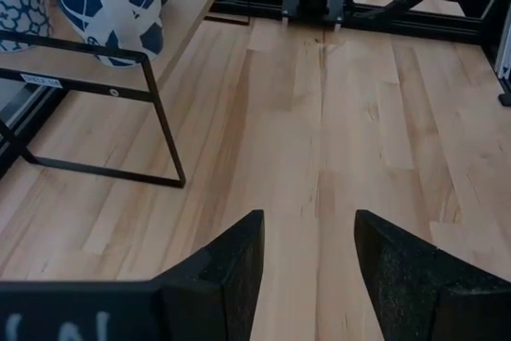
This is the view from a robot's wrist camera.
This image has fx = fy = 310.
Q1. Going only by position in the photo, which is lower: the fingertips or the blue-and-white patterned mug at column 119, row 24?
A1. The fingertips.

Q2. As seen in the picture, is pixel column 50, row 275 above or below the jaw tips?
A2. Below.

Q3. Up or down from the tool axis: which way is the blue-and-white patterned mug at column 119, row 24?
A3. Up.

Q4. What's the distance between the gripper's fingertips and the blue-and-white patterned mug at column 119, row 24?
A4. Roughly 23.6 cm.

